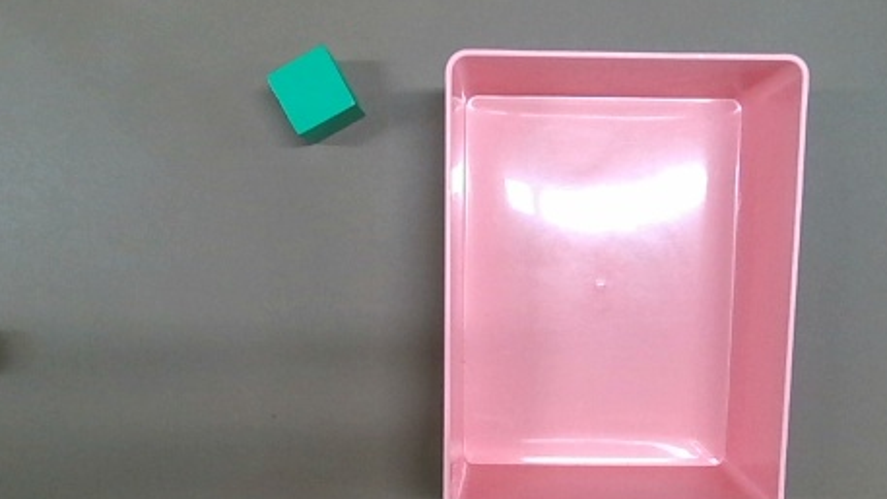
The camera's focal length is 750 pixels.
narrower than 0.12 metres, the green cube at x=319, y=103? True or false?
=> true
